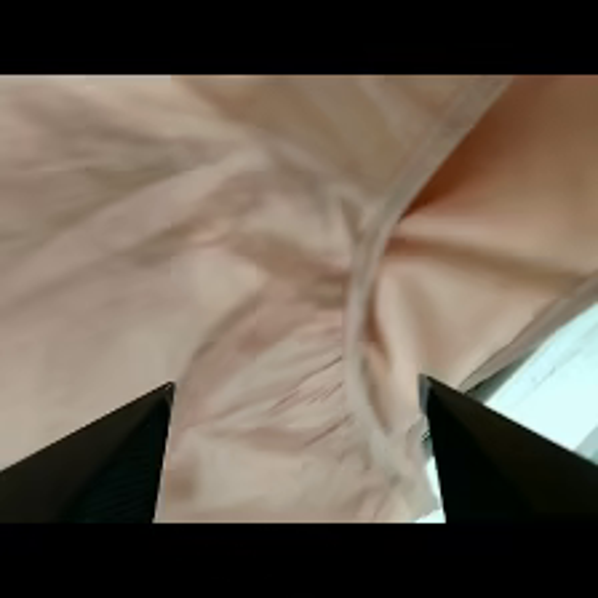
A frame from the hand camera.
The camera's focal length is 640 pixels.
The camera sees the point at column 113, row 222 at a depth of 26 centimeters.
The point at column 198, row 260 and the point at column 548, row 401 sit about 20 centimeters from each other.
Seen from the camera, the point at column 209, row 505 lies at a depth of 31 centimeters.
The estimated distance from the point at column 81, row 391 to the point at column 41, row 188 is 9 centimeters.
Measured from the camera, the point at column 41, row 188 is 25 centimeters away.
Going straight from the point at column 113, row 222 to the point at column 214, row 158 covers 5 centimeters.
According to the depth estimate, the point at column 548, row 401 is 34 centimeters from the camera.
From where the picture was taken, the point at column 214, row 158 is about 26 centimeters away.
